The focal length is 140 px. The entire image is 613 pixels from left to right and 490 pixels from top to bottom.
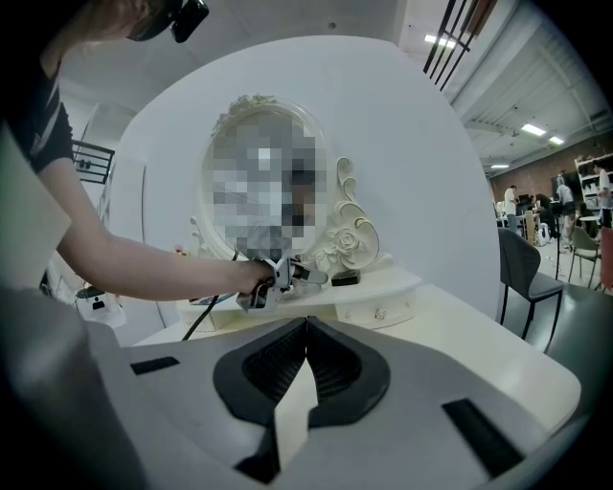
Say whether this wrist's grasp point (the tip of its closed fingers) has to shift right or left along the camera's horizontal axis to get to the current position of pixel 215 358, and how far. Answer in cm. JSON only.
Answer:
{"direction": "left", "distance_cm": 3.4}

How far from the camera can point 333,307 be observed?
0.290 metres

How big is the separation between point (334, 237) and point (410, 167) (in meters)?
0.329

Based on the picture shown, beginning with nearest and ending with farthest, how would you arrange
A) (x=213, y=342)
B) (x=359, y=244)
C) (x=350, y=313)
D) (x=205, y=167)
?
1. (x=213, y=342)
2. (x=350, y=313)
3. (x=359, y=244)
4. (x=205, y=167)

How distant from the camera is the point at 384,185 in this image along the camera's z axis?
36.8cm

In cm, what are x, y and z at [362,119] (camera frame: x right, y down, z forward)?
(17.6, -40.5, 36.0)

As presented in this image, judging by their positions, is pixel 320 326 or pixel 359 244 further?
pixel 359 244

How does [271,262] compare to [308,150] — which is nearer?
[271,262]

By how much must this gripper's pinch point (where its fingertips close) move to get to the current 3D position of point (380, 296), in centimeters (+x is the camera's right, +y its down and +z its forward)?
(14.4, 4.2, 14.0)

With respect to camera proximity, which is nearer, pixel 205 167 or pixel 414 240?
pixel 414 240

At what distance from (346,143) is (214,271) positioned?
1.507 feet

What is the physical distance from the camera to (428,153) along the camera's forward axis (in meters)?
0.347

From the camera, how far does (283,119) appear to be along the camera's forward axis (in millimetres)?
407

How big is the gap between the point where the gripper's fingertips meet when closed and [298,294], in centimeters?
23.1

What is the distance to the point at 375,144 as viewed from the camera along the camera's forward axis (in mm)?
359

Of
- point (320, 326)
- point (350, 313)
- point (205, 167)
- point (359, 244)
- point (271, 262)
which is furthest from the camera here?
point (205, 167)

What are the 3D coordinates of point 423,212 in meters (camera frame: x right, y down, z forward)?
(0.351, -0.098, 0.363)

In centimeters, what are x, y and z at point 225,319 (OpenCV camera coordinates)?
(-27.0, 24.3, 41.0)

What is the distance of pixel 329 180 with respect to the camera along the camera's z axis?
0.373m

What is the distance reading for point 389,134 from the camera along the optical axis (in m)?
0.354

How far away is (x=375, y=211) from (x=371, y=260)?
0.138 m

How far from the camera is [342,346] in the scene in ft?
0.210

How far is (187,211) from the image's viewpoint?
0.519 m

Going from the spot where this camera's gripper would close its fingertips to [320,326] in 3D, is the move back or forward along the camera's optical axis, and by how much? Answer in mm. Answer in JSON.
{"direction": "back", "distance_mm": 20}

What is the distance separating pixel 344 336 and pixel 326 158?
0.422 metres

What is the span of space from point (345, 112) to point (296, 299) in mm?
578

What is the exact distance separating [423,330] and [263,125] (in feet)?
2.444
